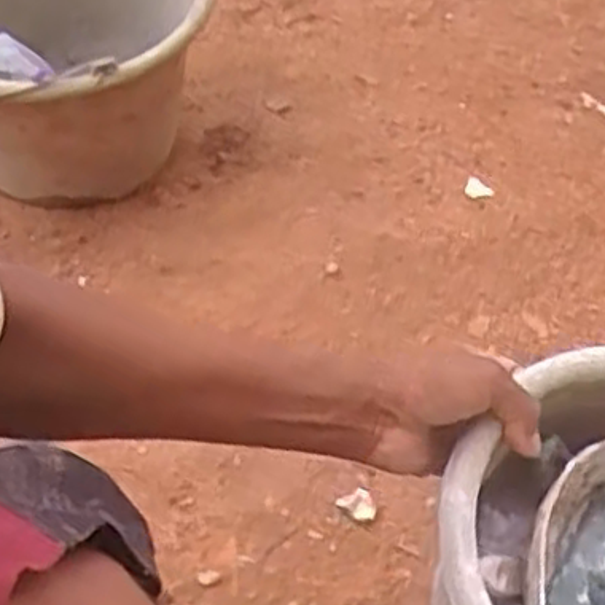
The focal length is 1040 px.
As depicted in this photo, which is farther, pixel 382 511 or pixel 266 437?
pixel 382 511

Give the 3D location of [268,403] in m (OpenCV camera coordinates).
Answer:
(-0.018, 0.053, 0.545)

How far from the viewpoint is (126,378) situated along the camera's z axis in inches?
20.71

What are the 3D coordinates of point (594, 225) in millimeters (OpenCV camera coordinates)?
(293, -77, 1037)

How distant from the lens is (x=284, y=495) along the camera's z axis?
0.810 m

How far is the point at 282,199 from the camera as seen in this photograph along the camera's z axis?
1.004 meters

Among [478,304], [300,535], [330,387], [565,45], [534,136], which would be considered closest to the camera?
[330,387]

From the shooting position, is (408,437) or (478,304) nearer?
(408,437)

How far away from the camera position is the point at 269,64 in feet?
3.745

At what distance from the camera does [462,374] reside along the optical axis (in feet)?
1.864

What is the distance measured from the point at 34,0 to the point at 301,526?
0.587 meters

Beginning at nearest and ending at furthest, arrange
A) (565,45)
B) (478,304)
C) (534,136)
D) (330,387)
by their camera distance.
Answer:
1. (330,387)
2. (478,304)
3. (534,136)
4. (565,45)

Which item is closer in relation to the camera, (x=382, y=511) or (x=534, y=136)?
(x=382, y=511)

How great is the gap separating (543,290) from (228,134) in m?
0.354

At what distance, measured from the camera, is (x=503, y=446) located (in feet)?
1.985

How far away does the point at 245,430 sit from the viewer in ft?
1.816

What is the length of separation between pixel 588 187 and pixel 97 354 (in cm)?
66.6

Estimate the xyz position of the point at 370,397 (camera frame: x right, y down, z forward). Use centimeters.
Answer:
(3.6, 5.1, 55.4)

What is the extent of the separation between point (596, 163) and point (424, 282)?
10.40 inches

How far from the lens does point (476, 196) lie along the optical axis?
3.385ft

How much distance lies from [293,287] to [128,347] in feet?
1.435

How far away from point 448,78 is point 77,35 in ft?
1.355

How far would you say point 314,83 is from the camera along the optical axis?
113.9 cm
